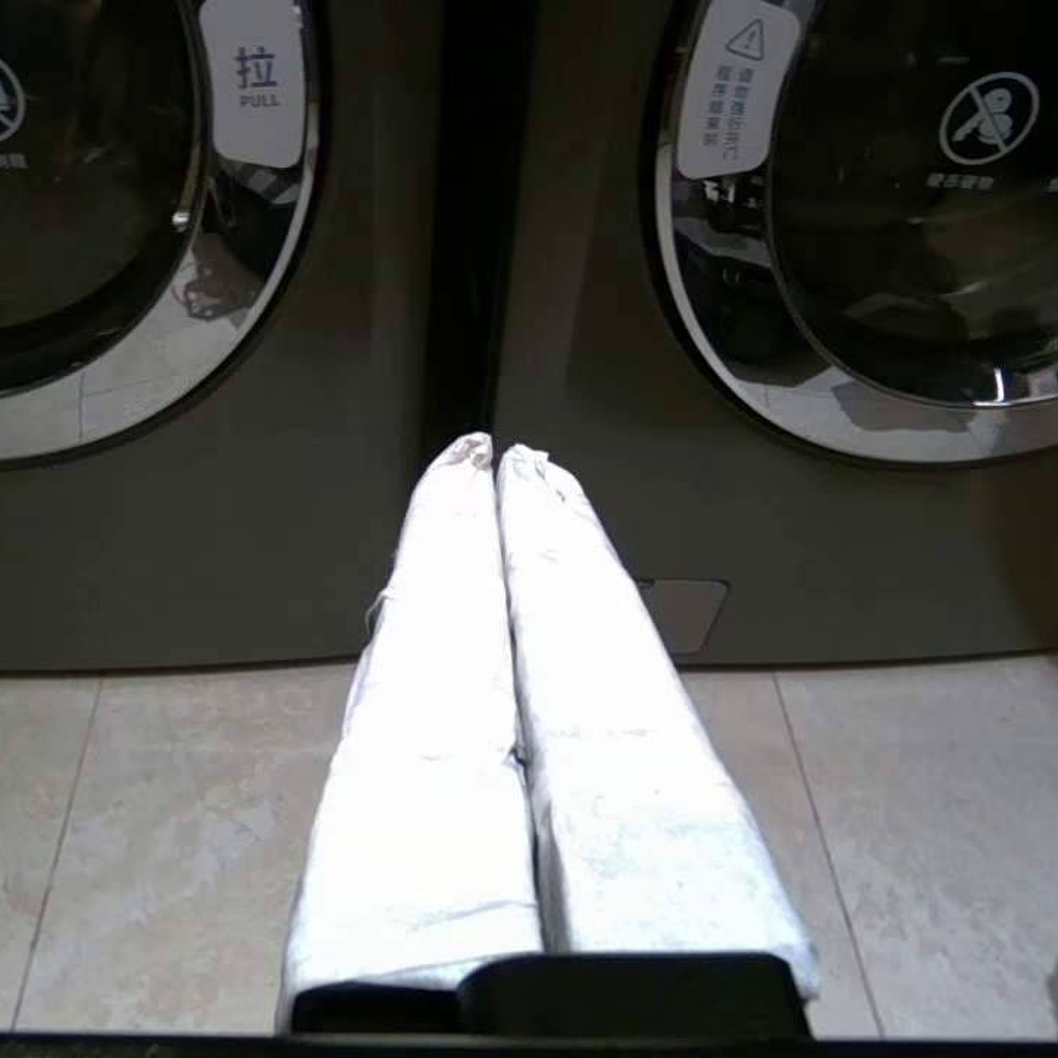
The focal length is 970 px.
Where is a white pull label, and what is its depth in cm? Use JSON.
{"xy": [748, 112], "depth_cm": 53.3}
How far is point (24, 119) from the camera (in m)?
0.540
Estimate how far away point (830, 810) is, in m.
0.864
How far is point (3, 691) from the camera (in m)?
0.915
